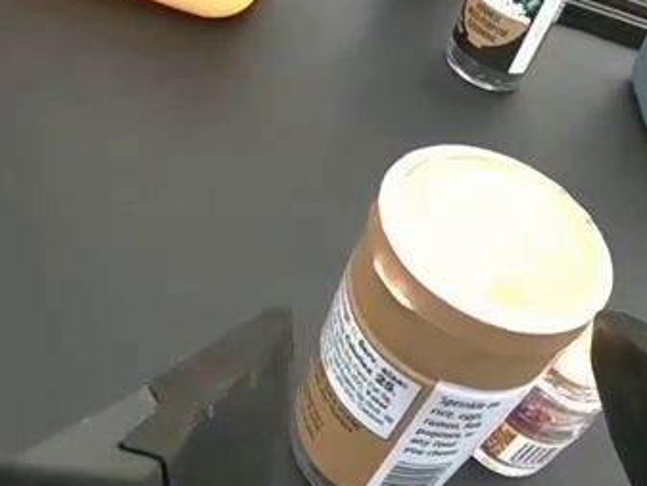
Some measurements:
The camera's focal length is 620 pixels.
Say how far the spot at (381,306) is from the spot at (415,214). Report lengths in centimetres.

approx. 2.2 centimetres

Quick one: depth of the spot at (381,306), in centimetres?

approx. 13.8 centimetres

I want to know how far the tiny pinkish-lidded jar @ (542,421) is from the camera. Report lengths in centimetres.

approx. 19.6 centimetres

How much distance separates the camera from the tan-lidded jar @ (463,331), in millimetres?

approx. 126 millimetres

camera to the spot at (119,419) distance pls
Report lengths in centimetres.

approx. 6.8 centimetres

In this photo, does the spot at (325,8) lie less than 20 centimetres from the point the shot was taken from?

no

